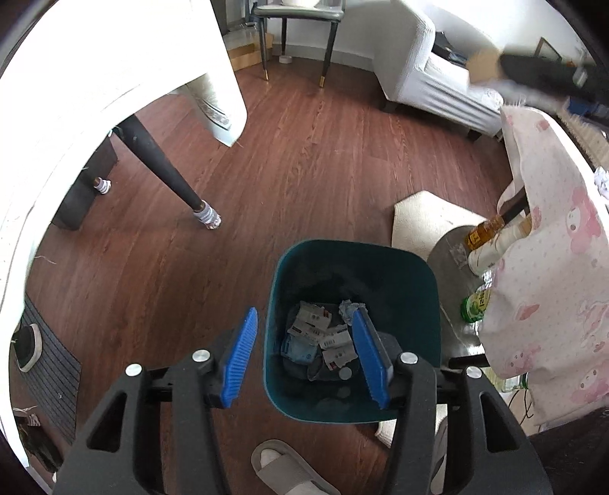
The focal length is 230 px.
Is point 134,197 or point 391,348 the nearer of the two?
point 391,348

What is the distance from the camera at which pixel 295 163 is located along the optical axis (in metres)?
0.72

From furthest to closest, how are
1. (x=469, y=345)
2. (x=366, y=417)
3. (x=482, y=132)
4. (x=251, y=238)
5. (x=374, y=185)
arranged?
(x=482, y=132)
(x=374, y=185)
(x=251, y=238)
(x=469, y=345)
(x=366, y=417)

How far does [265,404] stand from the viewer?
1.449ft

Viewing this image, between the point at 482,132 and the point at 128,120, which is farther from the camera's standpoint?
the point at 482,132

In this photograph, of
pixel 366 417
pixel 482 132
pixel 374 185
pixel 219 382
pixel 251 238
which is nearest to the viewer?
pixel 219 382

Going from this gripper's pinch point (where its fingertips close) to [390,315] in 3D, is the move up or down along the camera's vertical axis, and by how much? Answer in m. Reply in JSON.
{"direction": "down", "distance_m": 0.083}

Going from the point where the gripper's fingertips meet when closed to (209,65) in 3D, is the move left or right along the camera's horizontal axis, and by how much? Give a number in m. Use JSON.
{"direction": "left", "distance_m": 0.120}

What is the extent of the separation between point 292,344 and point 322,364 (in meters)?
0.08

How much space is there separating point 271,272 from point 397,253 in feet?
1.12

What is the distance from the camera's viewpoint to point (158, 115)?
83.6 centimetres

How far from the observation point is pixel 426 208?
0.68 meters

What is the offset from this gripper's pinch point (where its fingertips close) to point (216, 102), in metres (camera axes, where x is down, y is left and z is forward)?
(-0.252, 0.125, 0.143)

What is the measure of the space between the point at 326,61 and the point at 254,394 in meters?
1.33

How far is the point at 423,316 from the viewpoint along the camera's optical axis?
0.30 meters

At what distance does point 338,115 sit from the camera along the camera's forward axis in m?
0.87

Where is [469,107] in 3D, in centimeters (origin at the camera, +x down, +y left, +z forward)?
(-66.1, -76.2, 70.7)

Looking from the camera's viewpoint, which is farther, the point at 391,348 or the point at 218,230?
the point at 218,230

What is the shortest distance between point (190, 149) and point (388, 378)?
2.958ft

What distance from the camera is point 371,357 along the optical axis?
0.08 m

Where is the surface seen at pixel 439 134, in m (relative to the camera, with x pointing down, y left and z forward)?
(-0.591, -0.686, 0.915)

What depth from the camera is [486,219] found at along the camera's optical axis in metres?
0.72

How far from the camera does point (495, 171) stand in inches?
34.60

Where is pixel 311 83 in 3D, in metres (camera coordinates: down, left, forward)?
(-0.879, -0.047, 0.990)

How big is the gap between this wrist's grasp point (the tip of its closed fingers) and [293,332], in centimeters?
38.9

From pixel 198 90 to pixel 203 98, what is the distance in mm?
16

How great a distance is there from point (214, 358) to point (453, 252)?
1.865 ft
